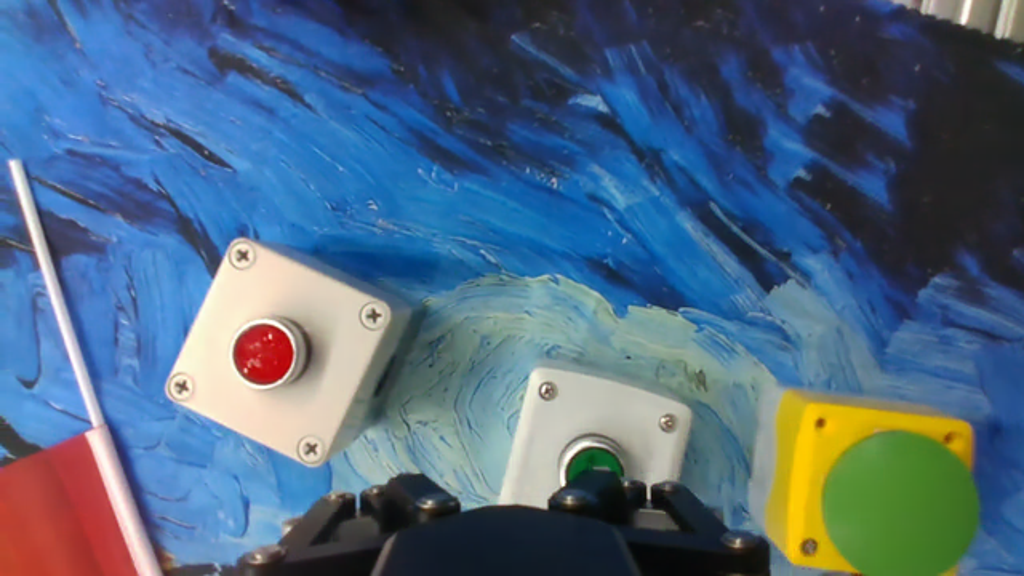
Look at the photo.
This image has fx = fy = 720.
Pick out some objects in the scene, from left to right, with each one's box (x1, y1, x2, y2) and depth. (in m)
1. red flag: [0, 427, 141, 576], 0.380 m
2. white box with red button: [166, 238, 411, 466], 0.286 m
3. yellow box with green button: [763, 389, 979, 576], 0.285 m

